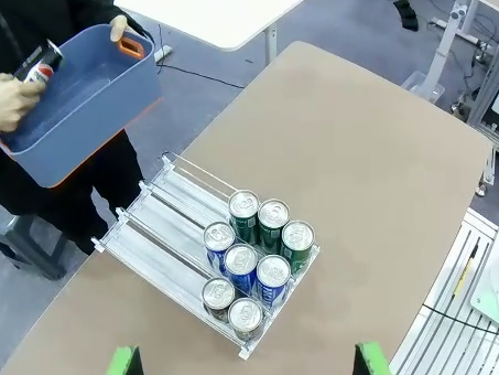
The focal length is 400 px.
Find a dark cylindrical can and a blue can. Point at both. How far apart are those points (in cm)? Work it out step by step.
Dark cylindrical can: pixel (217, 292), depth ≈ 60.1 cm
Blue can: pixel (241, 256), depth ≈ 60.5 cm
Offset across the image ≈ 6.7 cm
Depth offset = 60.5 - 60.1 = 0.4 cm
Straight-line distance = √(offset across the image² + depth offset²) = √(6.7² + 0.4²) = 6.7 cm
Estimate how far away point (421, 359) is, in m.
0.784
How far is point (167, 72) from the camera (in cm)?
224.9
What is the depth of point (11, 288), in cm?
167.9
